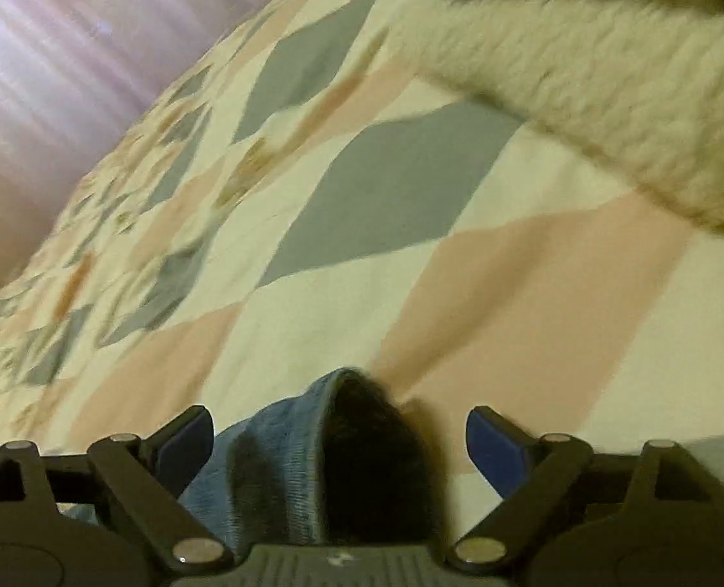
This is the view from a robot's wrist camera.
What's the distance to the surface at (x=59, y=140) from the camera position? Use a full sentence.

In camera coordinates, the surface at (x=59, y=140) has a depth of 1639 millimetres.

Which object lies further away from the lens, the surface at (x=558, y=111) or the surface at (x=283, y=296)? Use a full sentence.

In this photo, of the surface at (x=558, y=111) and the surface at (x=283, y=296), the more distant one is the surface at (x=283, y=296).

How far does the surface at (x=541, y=224) sit from the surface at (x=558, y=111)? Use a full sentence.

The distance separating the surface at (x=558, y=111) and the surface at (x=541, y=224) is roughly 55 millimetres.

I need to know: is the surface at (x=541, y=224) nearer the camera than the surface at (x=35, y=183) is?

Yes.

How much farther into the scene does the surface at (x=125, y=262) lie than the surface at (x=155, y=350)? Use a full sentence.

From the camera, the surface at (x=125, y=262) is more distant than the surface at (x=155, y=350) by 197 millimetres.

